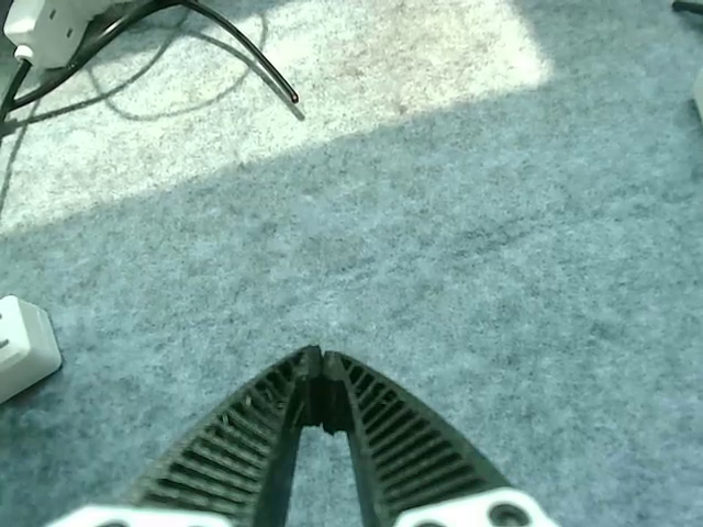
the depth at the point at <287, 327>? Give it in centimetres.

The depth is 18.4 centimetres.

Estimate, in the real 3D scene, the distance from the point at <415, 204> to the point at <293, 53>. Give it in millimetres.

110 millimetres

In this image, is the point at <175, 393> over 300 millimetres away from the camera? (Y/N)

N

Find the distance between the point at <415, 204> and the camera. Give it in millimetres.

199 millimetres or so.

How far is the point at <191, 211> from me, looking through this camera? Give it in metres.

0.214 metres from the camera.

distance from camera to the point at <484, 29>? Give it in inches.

Estimated at 9.2 inches.

